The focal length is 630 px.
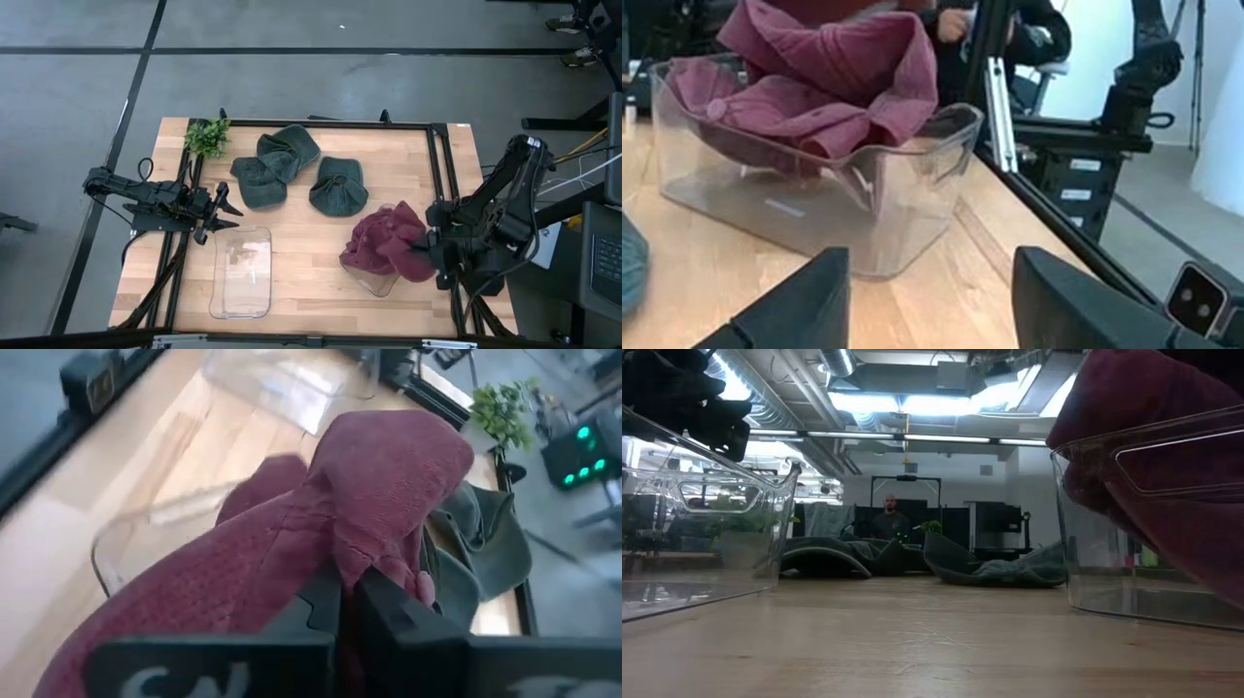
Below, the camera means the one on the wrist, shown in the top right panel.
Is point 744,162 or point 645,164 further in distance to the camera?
point 645,164

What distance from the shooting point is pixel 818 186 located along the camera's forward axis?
48.4 cm

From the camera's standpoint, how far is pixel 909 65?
46.0cm

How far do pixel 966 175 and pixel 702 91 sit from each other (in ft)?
1.056

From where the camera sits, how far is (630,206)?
19.70 inches

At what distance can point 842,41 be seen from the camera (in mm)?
476

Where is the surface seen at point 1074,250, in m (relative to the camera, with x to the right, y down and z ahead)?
(0.130, 0.071, 0.599)

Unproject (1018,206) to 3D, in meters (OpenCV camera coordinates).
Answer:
(0.087, 0.033, 0.665)

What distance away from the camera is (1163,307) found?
0.516 metres

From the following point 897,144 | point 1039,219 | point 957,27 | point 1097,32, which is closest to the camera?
point 897,144

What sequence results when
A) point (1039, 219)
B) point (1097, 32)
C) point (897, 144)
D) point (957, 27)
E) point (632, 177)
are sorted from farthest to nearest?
point (1097, 32), point (957, 27), point (1039, 219), point (632, 177), point (897, 144)

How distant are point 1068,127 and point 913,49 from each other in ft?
1.681

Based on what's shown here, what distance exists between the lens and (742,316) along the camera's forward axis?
74 millimetres

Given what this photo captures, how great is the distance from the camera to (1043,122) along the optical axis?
35.83 inches

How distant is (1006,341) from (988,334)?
13 mm

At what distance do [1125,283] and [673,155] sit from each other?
39.9cm

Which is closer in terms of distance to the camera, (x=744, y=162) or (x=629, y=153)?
(x=744, y=162)

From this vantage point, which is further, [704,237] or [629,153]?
[629,153]

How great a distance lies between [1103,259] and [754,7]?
374 millimetres

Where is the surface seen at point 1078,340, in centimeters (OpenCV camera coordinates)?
(1.8, 2.1, 8.2)

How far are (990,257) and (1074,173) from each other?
0.390 meters

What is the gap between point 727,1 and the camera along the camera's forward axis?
25.87 inches

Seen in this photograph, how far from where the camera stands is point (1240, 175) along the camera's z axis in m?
3.213
